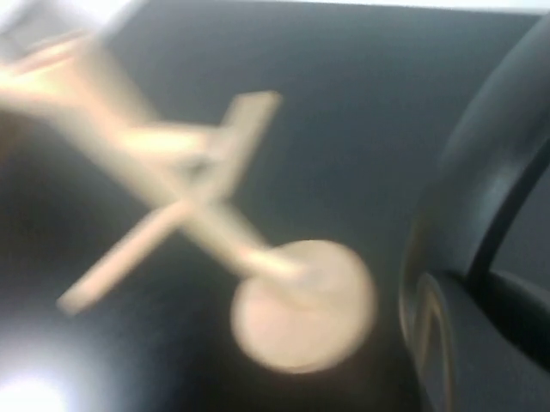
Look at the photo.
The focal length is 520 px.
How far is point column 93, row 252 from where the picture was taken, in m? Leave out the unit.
0.565

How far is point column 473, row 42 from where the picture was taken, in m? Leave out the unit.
0.530

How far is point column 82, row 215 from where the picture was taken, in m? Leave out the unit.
0.610

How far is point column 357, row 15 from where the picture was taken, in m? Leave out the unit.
0.625

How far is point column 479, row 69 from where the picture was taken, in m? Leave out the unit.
0.506

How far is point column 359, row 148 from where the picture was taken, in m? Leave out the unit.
0.506

